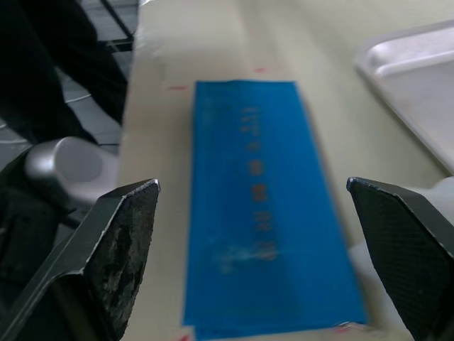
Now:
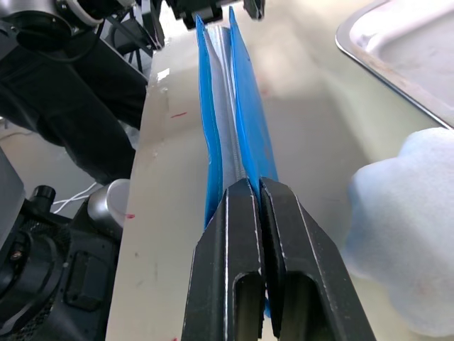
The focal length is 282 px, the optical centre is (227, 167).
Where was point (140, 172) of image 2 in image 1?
[130, 144]
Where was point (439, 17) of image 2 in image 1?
[433, 66]
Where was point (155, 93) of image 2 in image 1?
[147, 56]
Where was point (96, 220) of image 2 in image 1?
[36, 179]
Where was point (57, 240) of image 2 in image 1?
out of view
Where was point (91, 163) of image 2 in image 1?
[13, 105]
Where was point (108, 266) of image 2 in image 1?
[50, 236]
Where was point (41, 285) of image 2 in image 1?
out of view
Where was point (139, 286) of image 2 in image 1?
hidden
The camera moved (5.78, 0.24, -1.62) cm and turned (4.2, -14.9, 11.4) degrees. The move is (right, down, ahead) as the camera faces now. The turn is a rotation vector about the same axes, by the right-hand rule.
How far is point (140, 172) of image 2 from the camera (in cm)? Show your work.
Same point in image 1: (130, 144)
Lens distortion: small
With the camera's turn undone = (130, 144) rotated by (-4.2, 14.9, -11.4) degrees = (206, 177)
Parallax in x = 206 - 140 = 66 px
Pixels from centre = 206 - 227 = -21 px
Depth = (focal length * move right - pixels from centre * move ahead) / parallax = (282 * 5.78 - (-21) * (-1.62)) / 66 = (1629.96 - 34.02) / 66 = 1595.94 / 66 = 24.2 cm
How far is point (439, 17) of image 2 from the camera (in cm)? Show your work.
Same point in image 1: (433, 66)
Lens distortion: small
With the camera's turn undone = (433, 66) rotated by (-4.2, 14.9, -11.4) degrees = (533, 11)
Parallax in x = 533 - 439 = 94 px
Pixels from centre = 533 - 227 = 306 px
Depth = (focal length * move right - pixels from centre * move ahead) / parallax = (282 * 5.78 - 306 * (-1.62)) / 94 = (1629.96 - (-495.72)) / 94 = 2125.68 / 94 = 22.6 cm
